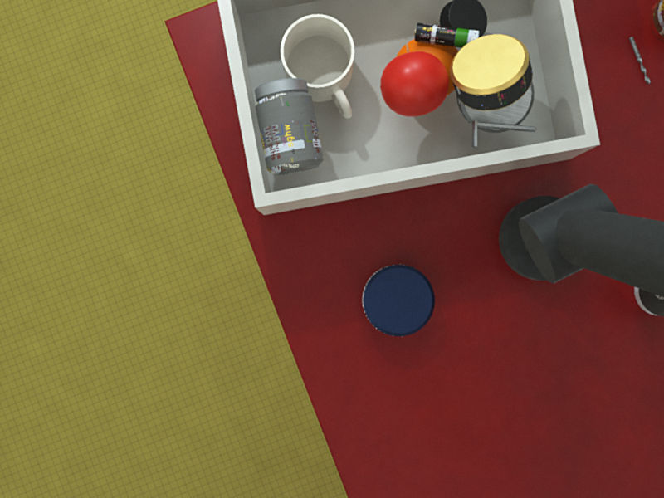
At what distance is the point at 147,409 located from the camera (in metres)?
1.947

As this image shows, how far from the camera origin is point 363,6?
1060 mm

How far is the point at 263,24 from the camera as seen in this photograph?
106.0cm

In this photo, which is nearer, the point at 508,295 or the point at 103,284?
the point at 508,295

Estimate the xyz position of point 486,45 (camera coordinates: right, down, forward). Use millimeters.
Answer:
(168, -221, 939)

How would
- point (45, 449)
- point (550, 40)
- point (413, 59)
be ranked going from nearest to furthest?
point (413, 59)
point (550, 40)
point (45, 449)

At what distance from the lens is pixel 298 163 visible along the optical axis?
931 millimetres

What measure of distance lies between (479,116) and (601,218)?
0.248 m

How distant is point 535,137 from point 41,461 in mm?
1407

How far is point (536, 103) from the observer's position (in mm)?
1057

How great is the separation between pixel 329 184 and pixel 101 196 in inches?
45.25

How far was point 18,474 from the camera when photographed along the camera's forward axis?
1.944m

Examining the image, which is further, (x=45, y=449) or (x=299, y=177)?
(x=45, y=449)

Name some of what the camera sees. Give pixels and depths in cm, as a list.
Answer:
- battery (444,35): 96.5 cm
- can (491,72): 91.6 cm

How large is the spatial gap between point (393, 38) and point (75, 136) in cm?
111.9

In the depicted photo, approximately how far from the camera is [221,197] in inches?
77.19

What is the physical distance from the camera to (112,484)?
194.3cm

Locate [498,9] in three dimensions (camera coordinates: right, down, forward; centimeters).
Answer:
(20.4, -29.3, 106.0)
